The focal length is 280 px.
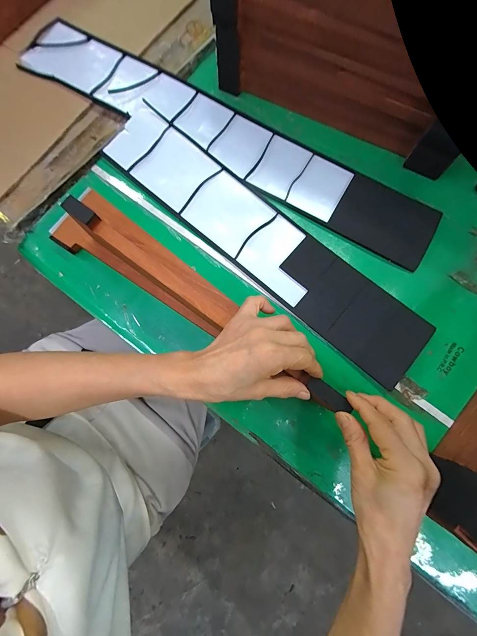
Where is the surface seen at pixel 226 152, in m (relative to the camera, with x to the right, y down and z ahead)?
(-0.017, -0.238, 0.409)

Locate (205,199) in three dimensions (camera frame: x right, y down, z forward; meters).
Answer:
(-0.044, -0.161, 0.386)

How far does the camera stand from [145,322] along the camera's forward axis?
1.170 feet

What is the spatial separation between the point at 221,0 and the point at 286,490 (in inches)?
44.25

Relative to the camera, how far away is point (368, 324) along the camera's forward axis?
345 millimetres

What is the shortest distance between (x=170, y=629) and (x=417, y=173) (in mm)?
1305

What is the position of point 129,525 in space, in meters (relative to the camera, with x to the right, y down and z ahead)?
(-0.133, 0.254, 0.347)

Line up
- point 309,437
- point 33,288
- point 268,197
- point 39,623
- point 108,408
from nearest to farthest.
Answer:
point 39,623
point 309,437
point 268,197
point 108,408
point 33,288

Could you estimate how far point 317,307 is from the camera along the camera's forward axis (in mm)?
351

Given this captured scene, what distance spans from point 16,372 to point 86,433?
0.580ft

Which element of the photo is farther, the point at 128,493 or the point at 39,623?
the point at 128,493

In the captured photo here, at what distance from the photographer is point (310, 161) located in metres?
0.400

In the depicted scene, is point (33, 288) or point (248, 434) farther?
point (33, 288)

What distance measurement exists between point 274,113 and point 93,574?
550mm

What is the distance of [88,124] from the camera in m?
0.414

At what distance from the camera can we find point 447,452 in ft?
1.013

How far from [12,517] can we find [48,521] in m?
0.022

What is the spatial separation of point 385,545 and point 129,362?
0.243 meters

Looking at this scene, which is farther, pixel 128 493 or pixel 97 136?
pixel 97 136

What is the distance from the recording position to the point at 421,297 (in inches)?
14.21

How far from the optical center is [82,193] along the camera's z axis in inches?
14.80

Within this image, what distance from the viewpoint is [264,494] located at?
0.922m

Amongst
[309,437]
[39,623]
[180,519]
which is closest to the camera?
[39,623]
